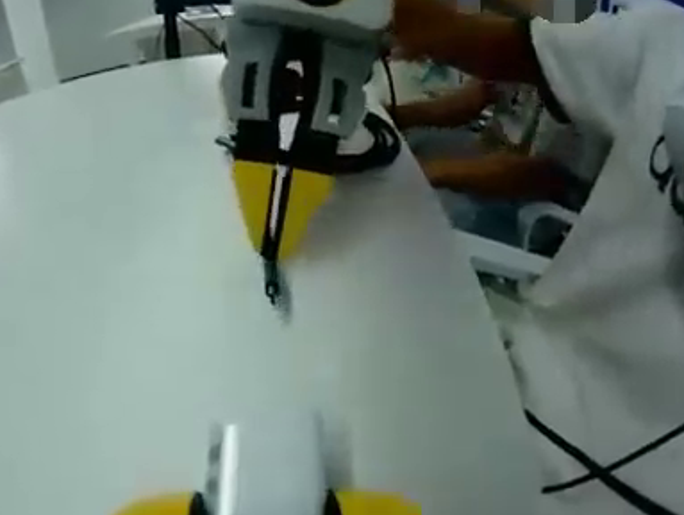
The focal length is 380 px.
Estimate depth: the point at (174, 165). Use centimetres.
=> 28.9
Say whether the point at (149, 301) sits closer to the lens than the point at (390, 258) does. Yes or no?
=> yes
Has the point at (413, 269) got more than 10 cm of space between it and the camera? Yes or no?
=> yes
Is the camera more than 9 cm away from the point at (275, 379)? Yes or no?
=> yes
How far off is the point at (38, 33) from whoever took this picture? Use centimetres.
=> 274.2
